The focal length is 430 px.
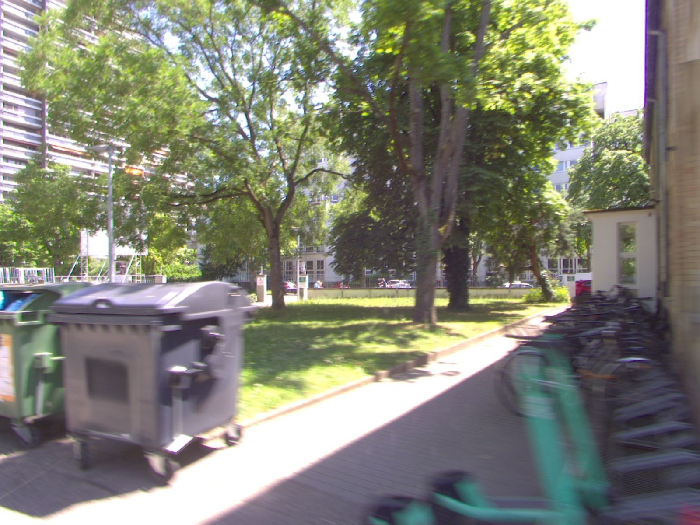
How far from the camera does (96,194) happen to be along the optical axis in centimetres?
1551

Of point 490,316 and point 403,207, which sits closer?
point 490,316

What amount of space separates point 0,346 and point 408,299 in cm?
2533

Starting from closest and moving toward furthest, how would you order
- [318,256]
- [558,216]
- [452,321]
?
[452,321] < [558,216] < [318,256]

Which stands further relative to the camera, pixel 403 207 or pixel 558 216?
pixel 558 216

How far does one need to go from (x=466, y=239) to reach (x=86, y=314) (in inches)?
629

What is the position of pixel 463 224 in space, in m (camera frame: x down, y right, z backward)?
(-1.54, 4.80, -17.95)

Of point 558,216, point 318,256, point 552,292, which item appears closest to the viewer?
point 558,216

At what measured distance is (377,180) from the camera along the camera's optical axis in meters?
18.1

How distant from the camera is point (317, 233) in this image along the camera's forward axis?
23.8 metres

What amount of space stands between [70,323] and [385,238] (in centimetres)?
1674

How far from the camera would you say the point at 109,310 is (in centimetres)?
315

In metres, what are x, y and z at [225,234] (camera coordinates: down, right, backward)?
(-1.43, -6.70, -23.77)

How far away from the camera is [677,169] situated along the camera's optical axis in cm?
729

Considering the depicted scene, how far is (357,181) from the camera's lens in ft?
70.3

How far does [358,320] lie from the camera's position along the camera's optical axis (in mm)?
12667

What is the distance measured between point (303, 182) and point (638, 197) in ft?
88.5

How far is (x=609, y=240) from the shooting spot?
14.9 m

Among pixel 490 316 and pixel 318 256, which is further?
pixel 318 256

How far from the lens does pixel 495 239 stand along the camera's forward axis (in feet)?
72.2

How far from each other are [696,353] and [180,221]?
69.3ft

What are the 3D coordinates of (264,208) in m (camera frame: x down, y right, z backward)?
(-2.06, -3.37, -17.29)

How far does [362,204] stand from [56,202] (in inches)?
469
